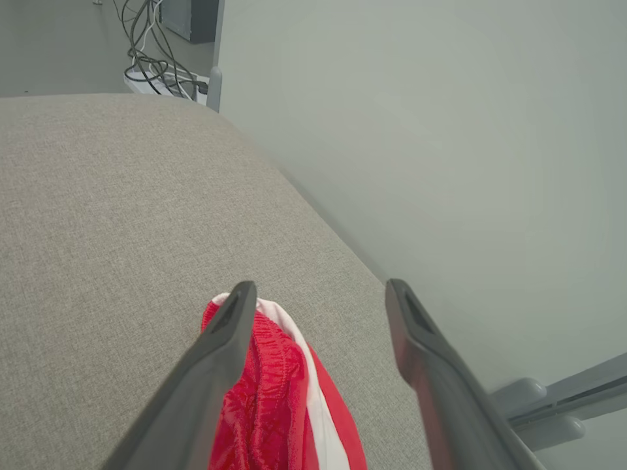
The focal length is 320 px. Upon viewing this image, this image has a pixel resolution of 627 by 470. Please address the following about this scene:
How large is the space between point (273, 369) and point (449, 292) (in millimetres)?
448

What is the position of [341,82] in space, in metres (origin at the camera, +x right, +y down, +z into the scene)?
(0.048, -0.269, 0.593)

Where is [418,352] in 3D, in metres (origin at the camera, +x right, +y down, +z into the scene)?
(0.025, 0.028, 0.075)

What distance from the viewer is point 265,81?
0.74m

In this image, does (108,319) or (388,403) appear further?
(388,403)

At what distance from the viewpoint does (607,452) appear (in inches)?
17.11

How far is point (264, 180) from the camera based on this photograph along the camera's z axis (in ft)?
1.30

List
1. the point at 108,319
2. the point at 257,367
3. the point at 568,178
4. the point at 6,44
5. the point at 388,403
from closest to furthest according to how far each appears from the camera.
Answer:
the point at 257,367 → the point at 108,319 → the point at 388,403 → the point at 568,178 → the point at 6,44

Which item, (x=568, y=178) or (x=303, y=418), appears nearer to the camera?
(x=303, y=418)

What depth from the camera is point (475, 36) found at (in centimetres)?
42.1

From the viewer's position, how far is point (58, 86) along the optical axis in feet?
3.47

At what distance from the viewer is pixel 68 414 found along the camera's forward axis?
17.2cm

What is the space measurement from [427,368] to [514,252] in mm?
467

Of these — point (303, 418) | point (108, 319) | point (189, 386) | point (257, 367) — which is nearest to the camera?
point (189, 386)

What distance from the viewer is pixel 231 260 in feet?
0.94

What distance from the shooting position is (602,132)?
355 mm

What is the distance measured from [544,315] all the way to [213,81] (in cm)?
88.7

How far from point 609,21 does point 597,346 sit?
15.18 inches

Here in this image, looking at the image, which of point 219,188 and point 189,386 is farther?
point 219,188

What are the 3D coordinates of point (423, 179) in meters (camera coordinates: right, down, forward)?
(0.178, -0.089, 0.531)

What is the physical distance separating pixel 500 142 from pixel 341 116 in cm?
28.3

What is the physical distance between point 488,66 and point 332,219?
0.38m

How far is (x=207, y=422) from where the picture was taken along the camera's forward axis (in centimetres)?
6.3
